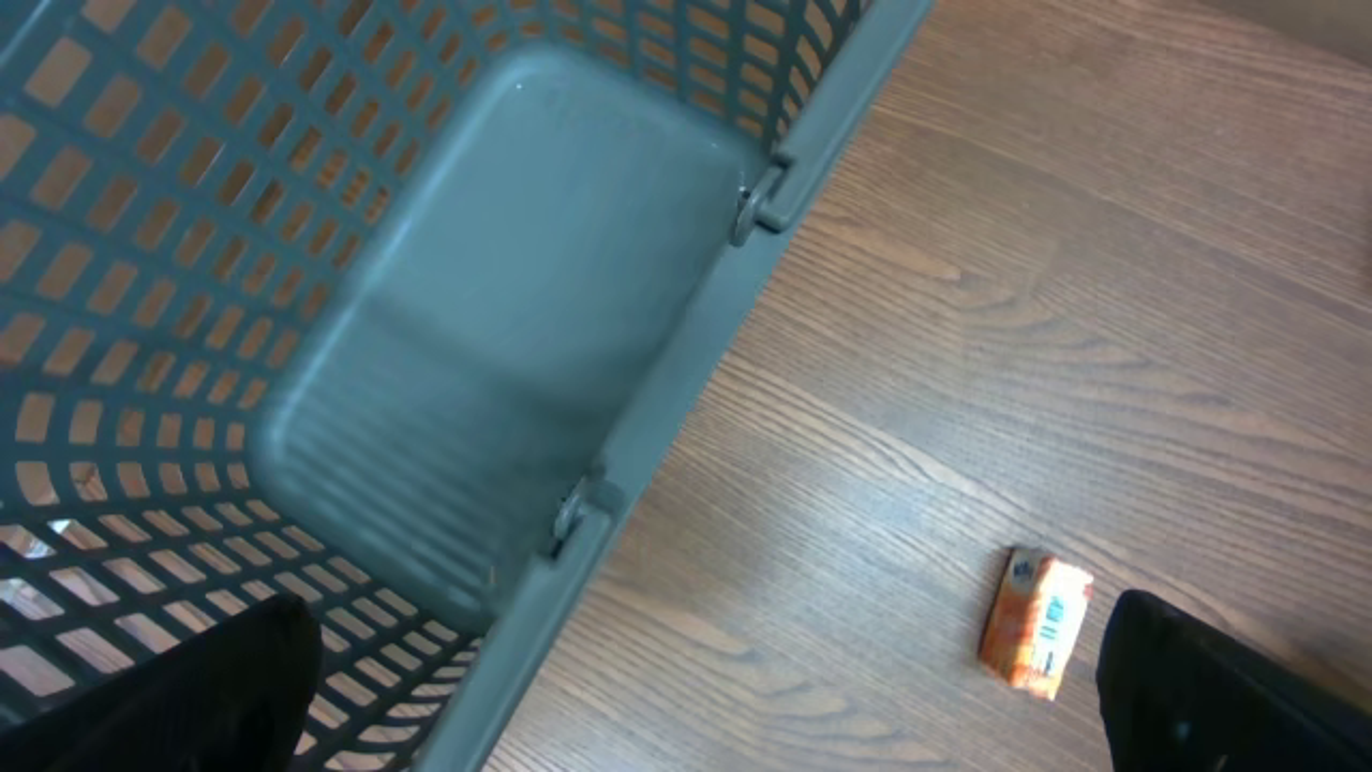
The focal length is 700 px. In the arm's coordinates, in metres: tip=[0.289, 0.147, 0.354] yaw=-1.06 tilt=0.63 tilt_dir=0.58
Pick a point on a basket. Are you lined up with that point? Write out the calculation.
Basket: pixel (397, 226)
Spot straight below the gripper: (714, 537)
Error right in the picture ~ -0.216 m
Error up in the picture ~ 0.204 m
Picture right, in the arm's axes = (cos(yaw), sin(yaw)) = (cos(-1.06), sin(-1.06)) = (0.489, -0.872)
Picture up, in the arm's axes = (-sin(yaw), cos(yaw)) = (0.872, 0.489)
Move = error right * picture right + error up * picture up = -0.216 * (0.489, -0.872) + 0.204 * (0.872, 0.489) = (0.072, 0.288) m
Goal = tip + move = (0.289, 0.147) + (0.072, 0.288) = (0.361, 0.435) m
Length of the move = sqrt(0.072**2 + 0.288**2) = 0.297 m
Lined up (within 0.02 m)? 0.297 >= 0.02, so no
